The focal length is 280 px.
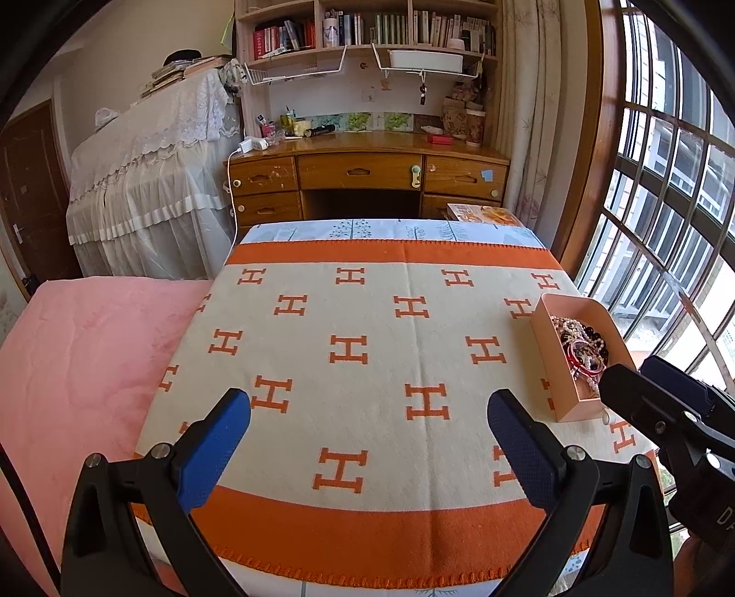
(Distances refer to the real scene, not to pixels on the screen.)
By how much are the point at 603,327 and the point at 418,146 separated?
0.940 metres

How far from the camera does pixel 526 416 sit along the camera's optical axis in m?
0.084

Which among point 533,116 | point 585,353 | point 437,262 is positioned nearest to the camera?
point 585,353

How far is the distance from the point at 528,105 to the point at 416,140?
0.531m

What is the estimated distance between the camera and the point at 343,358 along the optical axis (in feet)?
1.103

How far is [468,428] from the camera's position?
0.263m

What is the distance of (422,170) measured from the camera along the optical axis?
96.6 cm

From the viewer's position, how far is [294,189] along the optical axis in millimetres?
1072

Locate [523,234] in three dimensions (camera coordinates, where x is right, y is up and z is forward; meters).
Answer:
(0.365, 0.179, 0.562)

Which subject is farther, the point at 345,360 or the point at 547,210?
the point at 547,210

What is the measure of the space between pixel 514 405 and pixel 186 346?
0.410 metres

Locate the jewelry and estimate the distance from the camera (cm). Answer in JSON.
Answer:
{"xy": [581, 348], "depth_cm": 29.9}

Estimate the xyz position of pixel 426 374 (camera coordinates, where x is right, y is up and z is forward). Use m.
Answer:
(0.070, -0.072, 0.316)

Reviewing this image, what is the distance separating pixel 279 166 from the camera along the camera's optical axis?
1.001m

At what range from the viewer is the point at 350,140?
106.3 cm

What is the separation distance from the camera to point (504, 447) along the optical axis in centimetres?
9.1

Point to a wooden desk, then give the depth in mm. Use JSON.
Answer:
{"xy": [367, 179], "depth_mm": 1021}

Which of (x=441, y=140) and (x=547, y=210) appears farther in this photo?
(x=441, y=140)

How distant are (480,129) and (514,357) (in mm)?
1112

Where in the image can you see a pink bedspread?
[82, 358]
